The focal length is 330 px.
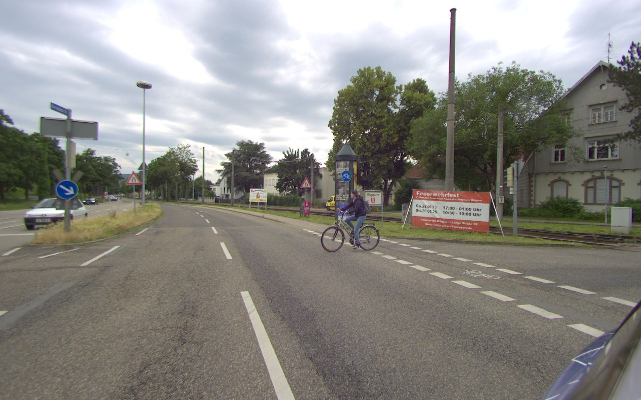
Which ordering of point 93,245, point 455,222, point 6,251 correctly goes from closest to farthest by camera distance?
1. point 6,251
2. point 93,245
3. point 455,222

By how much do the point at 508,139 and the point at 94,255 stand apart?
108 feet

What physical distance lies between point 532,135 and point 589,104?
8728 millimetres

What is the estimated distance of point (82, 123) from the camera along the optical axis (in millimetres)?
10963

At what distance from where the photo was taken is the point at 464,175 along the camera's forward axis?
36.1 metres

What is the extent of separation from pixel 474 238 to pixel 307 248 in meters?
6.64

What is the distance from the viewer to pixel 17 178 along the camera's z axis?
168 ft

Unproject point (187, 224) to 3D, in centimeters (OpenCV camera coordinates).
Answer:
(-711, 148, 1822)

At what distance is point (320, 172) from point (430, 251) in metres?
60.0

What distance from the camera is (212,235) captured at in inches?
509

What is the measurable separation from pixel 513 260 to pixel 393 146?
46.0 m

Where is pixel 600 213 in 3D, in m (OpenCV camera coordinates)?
(24.83, 1.42, 28.93)

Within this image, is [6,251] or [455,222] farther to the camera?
[455,222]

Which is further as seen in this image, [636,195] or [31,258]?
[636,195]

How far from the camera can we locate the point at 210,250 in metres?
9.26

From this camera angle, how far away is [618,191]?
3185 cm

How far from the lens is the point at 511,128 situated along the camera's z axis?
1171 inches

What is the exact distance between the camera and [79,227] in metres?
11.8

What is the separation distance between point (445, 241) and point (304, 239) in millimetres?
5155

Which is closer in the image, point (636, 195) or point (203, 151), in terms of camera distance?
point (636, 195)

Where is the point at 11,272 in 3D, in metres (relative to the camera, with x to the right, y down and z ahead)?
(-5.83, 1.40, 6.34)

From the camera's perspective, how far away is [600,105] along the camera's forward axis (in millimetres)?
32798

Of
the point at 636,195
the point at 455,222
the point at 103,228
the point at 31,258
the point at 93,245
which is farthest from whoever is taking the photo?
the point at 636,195
